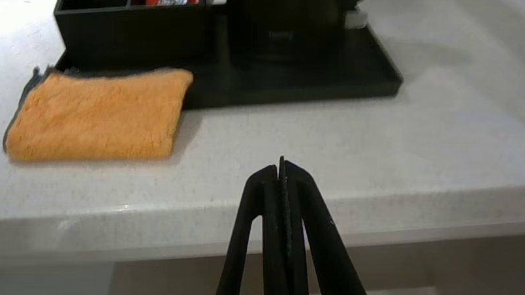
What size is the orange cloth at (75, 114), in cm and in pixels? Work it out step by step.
Physical span ≈ 14.9 cm
Opposite edges: (14, 114), (180, 116)
Apparent span = √((180 - 14)² + (116 - 114)²) = 166 px
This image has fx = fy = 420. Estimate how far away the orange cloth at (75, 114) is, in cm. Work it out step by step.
Distance = focal length · physical span / apparent span = 420 · 14.9 / 166 = 37.7 cm
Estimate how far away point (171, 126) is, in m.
0.36
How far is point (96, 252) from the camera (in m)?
0.34
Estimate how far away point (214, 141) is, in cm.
37.1
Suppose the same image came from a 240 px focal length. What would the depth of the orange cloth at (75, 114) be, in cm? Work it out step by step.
Distance = focal length · physical span / apparent span = 240 · 14.9 / 166 = 21.5 cm
